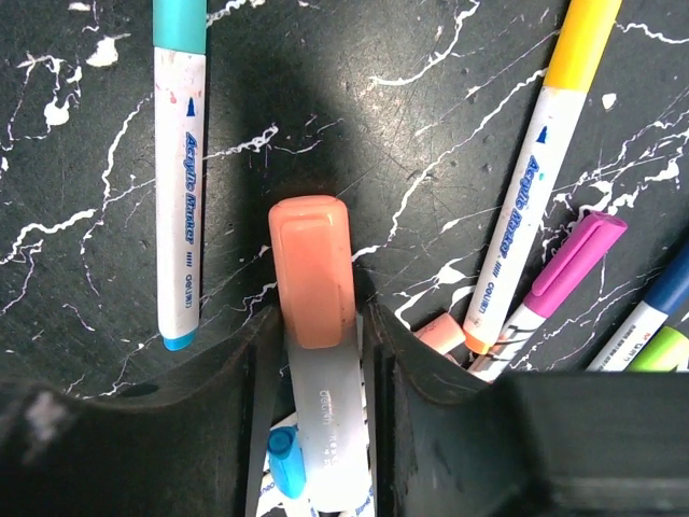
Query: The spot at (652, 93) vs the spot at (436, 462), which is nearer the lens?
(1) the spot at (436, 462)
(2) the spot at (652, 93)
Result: 1
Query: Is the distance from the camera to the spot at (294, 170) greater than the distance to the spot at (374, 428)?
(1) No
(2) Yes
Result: 2
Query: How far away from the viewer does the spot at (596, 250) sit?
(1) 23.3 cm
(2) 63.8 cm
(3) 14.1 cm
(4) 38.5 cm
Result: 3
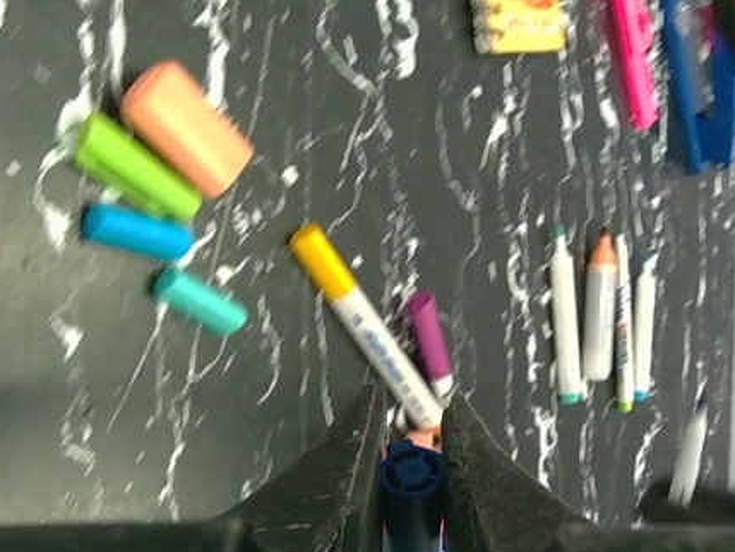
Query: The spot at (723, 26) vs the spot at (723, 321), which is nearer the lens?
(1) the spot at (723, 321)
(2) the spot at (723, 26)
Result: 2
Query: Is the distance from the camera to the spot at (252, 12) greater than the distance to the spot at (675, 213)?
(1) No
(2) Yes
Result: 1
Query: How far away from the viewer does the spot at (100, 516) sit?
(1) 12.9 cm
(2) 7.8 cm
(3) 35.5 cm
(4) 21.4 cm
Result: 4
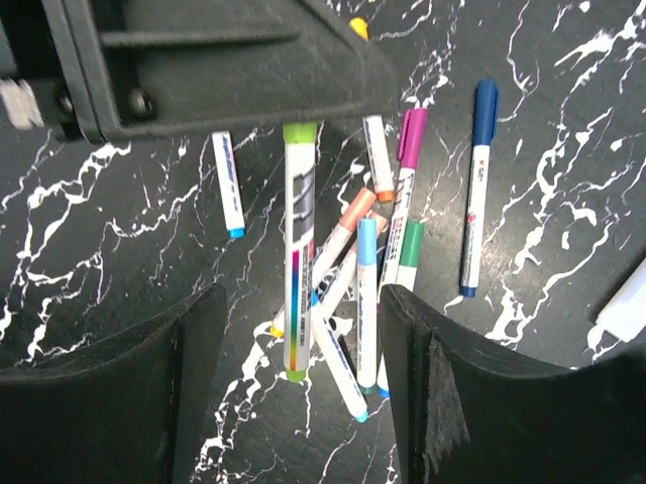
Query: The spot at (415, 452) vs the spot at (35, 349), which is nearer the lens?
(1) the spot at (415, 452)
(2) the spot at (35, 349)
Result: 1
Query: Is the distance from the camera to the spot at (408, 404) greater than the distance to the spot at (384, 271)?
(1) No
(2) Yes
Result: 1
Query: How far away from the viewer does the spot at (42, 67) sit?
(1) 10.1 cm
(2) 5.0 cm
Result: 1
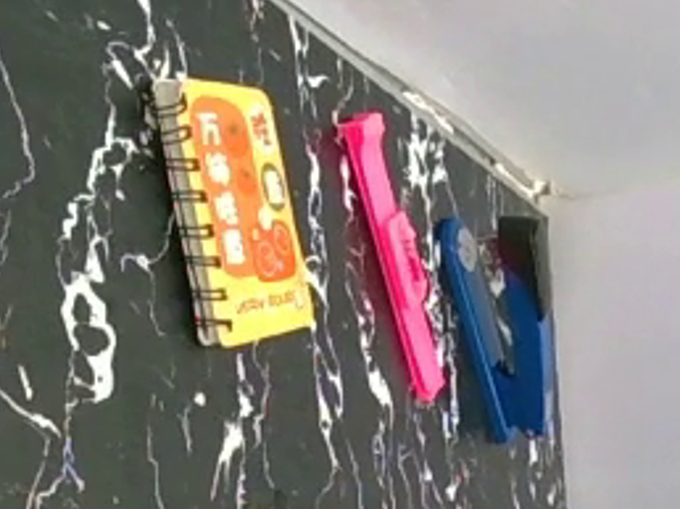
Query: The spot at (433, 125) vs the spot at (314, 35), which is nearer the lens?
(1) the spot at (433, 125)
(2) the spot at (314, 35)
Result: 2
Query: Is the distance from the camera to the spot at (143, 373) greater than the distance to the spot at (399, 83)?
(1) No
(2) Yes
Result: 1
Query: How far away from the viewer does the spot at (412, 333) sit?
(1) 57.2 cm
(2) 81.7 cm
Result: 1
